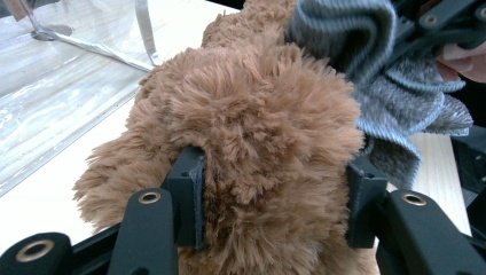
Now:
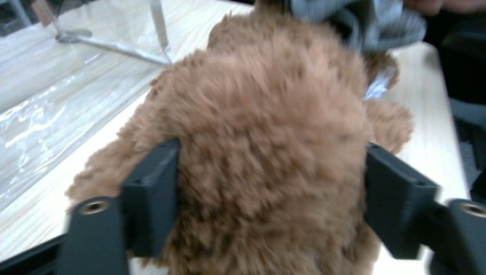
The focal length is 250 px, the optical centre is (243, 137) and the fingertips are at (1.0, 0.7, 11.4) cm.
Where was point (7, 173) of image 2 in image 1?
out of view
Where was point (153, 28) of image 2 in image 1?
[138, 32]
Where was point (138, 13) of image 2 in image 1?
[121, 14]
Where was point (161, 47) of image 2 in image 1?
[146, 54]
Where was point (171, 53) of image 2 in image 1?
[158, 60]
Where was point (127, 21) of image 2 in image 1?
[110, 22]
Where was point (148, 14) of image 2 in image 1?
[133, 16]
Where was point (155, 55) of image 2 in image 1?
[140, 61]
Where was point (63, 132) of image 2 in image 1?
[39, 138]
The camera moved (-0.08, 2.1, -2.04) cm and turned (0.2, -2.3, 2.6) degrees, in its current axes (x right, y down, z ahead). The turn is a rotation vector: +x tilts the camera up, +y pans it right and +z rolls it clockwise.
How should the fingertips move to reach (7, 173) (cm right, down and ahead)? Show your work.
Match in image 1: out of view, so can't triangulate
Depth by eye ≈ 20.5 cm
Right of the camera ≈ -19.5 cm
Down from the camera ≈ 3.0 cm
From the fingertips = (right, down, depth) − fingertips = (-19.5, 3.0, 20.5) − (1.0, 0.7, 11.4) = (-20.5, 2.3, 9.1) cm
Between the fingers? no
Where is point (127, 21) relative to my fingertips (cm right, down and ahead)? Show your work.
Match in image 1: (110, 22)
Lens distortion: small, but the parallax is too slight for a reliable depth
Depth by eye ≈ 28.6 cm
Right of the camera ≈ -13.3 cm
Down from the camera ≈ -13.5 cm
From the fingertips = (right, down, depth) − fingertips = (-13.3, -13.5, 28.6) − (1.0, 0.7, 11.4) = (-14.3, -14.2, 17.2) cm
Between the fingers? no
